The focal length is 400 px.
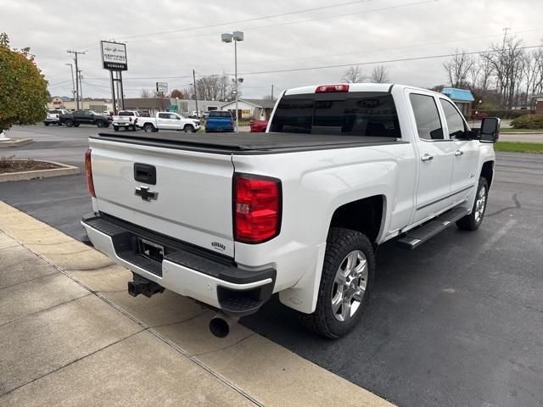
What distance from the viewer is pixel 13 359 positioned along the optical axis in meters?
2.81

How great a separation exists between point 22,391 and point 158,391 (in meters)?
0.84

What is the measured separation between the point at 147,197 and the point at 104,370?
46.9 inches

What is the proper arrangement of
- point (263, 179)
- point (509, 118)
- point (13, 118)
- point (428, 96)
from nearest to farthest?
point (263, 179)
point (428, 96)
point (13, 118)
point (509, 118)

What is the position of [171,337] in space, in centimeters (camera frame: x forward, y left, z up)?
(311, 77, -104)

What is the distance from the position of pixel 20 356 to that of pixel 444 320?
10.8ft

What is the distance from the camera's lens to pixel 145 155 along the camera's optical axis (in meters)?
2.82

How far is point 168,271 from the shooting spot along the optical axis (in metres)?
2.54

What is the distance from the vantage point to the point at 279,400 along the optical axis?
245 centimetres

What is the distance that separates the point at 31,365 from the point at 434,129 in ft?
13.9

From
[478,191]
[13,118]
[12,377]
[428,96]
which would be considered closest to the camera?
[12,377]

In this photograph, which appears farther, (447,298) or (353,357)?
(447,298)

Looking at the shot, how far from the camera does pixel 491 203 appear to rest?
810 cm

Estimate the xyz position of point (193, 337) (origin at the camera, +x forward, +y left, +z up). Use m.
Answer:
(3.14, 0.61, -1.04)

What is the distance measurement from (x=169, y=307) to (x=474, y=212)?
4.57 meters

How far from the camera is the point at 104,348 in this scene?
2941mm

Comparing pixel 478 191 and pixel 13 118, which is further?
pixel 13 118

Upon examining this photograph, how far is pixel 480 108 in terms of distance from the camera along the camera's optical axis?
66500 mm

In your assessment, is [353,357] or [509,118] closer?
[353,357]

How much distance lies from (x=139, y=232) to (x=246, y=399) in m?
1.39

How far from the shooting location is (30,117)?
10258mm

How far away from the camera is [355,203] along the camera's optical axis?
3.20 metres

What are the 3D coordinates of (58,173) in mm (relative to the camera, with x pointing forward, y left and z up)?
(10297, 5439, 768)
